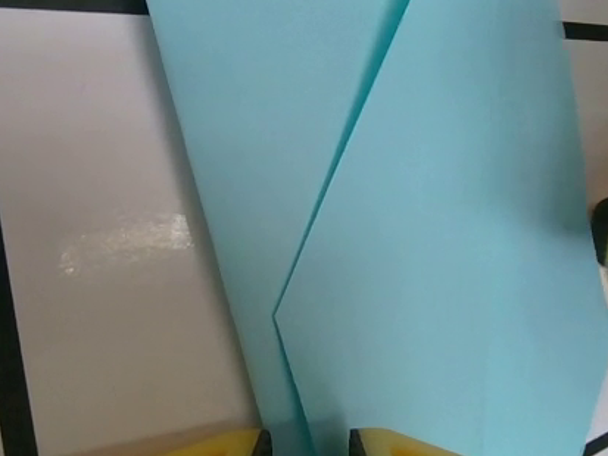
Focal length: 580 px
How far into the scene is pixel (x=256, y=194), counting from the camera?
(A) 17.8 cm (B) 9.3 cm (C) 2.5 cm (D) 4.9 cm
(B)

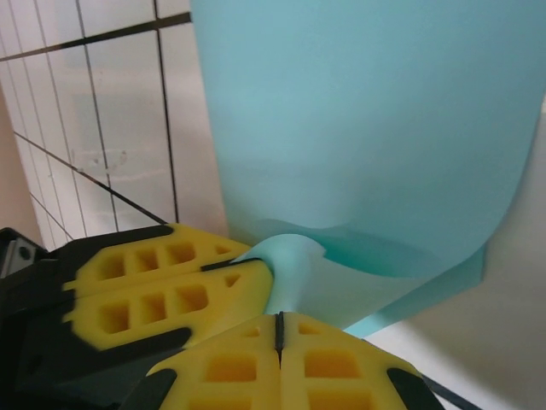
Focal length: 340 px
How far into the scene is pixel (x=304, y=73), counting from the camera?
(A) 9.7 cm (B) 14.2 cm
(A)

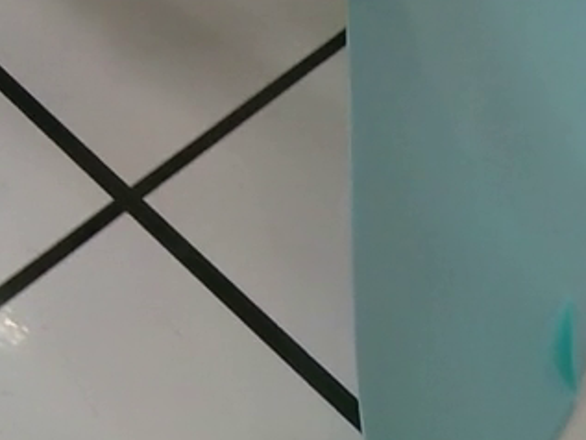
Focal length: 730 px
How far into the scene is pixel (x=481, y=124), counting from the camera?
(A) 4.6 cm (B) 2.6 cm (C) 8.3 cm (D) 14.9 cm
(D)

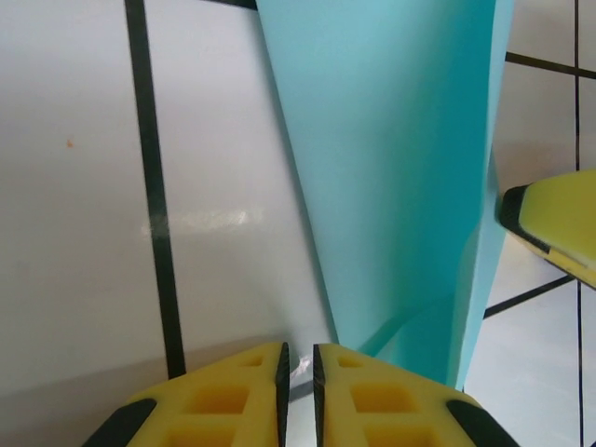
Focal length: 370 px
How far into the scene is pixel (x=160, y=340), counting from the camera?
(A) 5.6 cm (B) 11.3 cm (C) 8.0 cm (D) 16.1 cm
(C)

